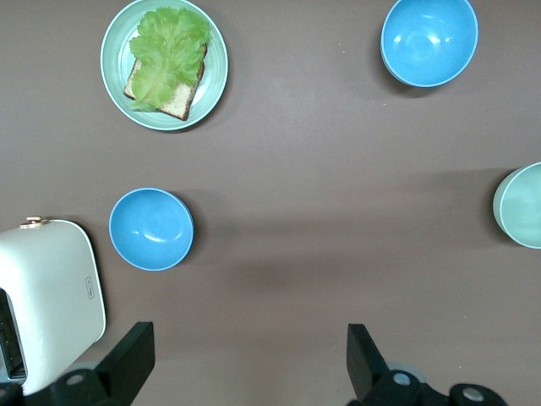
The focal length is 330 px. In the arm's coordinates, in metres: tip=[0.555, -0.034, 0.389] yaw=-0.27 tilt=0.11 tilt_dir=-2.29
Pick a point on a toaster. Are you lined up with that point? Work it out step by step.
Toaster: at (51, 299)
Where the gripper would land: (278, 200)
Offset right in the picture ≈ -0.316 m
Offset up in the picture ≈ -0.117 m
Picture right, in the arm's axes = (cos(yaw), sin(yaw)) = (cos(-0.27), sin(-0.27)) = (0.964, -0.267)
Picture up, in the arm's axes = (-sin(yaw), cos(yaw)) = (0.267, 0.964)
Move = offset right * picture right + offset up * picture up = -0.316 * (0.964, -0.267) + (-0.117) * (0.267, 0.964) = (-0.336, -0.028) m
Goal = tip + move = (0.555, -0.034) + (-0.336, -0.028) = (0.219, -0.062) m
Distance to move = sqrt((-0.336)^2 + (-0.028)^2) = 0.337 m
Lined up (within 0.02 m)? 0.337 >= 0.02, so no
